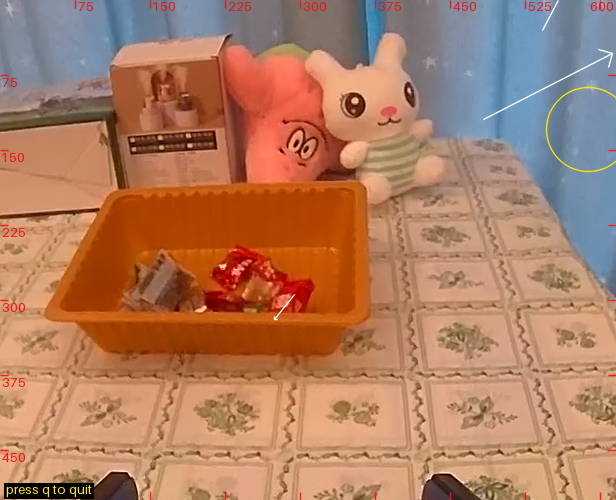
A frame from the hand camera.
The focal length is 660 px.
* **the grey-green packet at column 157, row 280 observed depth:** 603 millimeters
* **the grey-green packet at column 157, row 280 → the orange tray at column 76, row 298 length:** 76 millimeters
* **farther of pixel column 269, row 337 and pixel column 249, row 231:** pixel column 249, row 231
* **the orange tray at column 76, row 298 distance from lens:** 577 millimeters
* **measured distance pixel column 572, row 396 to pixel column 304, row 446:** 224 millimeters
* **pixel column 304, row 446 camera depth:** 487 millimeters
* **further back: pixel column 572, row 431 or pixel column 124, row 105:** pixel column 124, row 105
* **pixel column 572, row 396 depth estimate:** 513 millimeters
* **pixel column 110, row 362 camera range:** 579 millimeters
